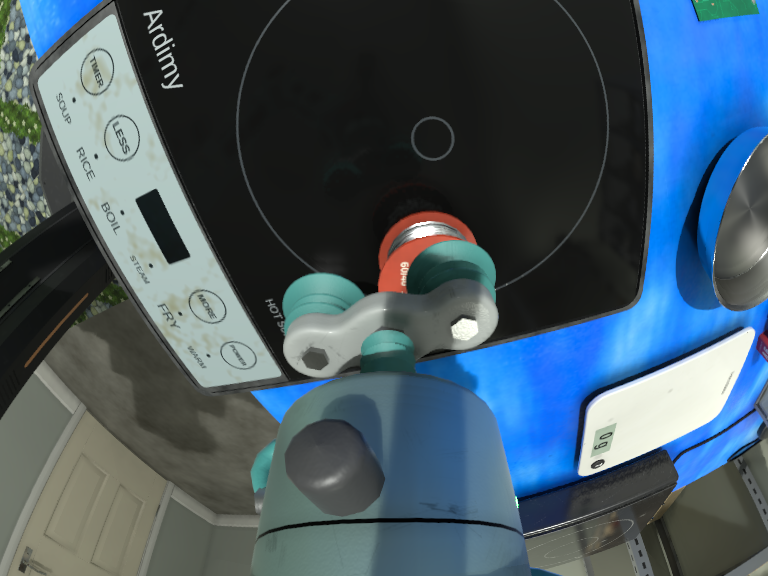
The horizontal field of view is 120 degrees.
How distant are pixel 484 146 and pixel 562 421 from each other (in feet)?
0.92

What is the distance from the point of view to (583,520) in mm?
347

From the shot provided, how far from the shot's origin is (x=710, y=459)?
442mm

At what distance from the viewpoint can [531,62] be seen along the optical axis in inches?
5.50

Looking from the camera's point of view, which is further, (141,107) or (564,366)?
(564,366)

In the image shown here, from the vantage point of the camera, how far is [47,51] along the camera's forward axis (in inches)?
4.63

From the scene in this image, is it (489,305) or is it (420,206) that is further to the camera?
(420,206)

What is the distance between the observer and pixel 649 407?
0.942 ft

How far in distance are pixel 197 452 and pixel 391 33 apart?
2164 mm

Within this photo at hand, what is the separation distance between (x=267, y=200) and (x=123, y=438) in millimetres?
2394

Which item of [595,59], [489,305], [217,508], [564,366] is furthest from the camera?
[217,508]

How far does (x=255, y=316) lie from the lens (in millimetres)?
220

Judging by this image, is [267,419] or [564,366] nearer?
[564,366]

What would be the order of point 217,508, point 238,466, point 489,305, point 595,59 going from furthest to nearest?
point 217,508 → point 238,466 → point 595,59 → point 489,305

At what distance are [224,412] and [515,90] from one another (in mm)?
1693

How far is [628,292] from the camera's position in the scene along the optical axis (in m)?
0.21

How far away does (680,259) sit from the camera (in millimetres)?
216

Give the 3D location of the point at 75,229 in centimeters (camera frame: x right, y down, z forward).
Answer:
(-66.0, -12.5, 58.5)

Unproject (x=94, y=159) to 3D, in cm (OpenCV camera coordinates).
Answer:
(-16.9, -7.5, 15.9)

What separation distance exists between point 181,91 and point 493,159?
0.16 metres

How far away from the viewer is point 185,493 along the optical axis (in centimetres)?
208.3

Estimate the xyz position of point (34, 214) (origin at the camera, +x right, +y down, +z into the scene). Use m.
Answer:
(-1.346, -0.283, 0.940)

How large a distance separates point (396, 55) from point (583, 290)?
6.86 inches
